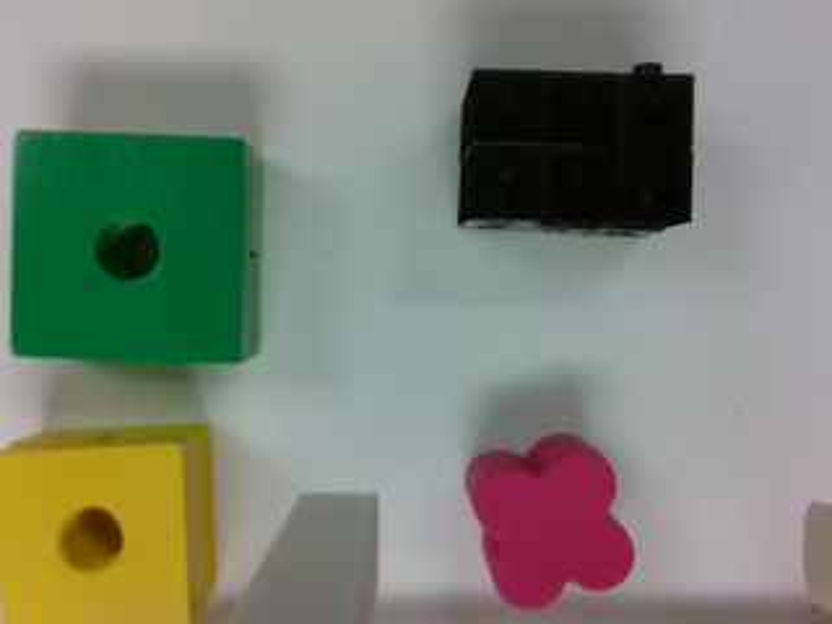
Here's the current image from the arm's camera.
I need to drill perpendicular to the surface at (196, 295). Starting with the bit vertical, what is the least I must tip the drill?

around 2°

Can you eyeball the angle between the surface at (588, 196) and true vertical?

around 89°

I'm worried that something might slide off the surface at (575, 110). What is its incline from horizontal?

around 3°

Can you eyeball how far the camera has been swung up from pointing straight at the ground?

around 3°

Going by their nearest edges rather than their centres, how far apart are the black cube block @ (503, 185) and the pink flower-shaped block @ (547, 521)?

around 6.2 cm

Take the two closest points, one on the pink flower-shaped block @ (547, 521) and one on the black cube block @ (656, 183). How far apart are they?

around 6.0 cm

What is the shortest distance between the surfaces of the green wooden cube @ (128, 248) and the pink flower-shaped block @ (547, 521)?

around 7.1 cm

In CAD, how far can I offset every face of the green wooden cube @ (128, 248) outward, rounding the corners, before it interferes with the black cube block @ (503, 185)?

around 5.7 cm

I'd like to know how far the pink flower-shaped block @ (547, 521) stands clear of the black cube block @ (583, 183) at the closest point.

around 6.0 cm

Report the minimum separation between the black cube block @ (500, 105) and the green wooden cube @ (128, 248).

around 5.6 cm

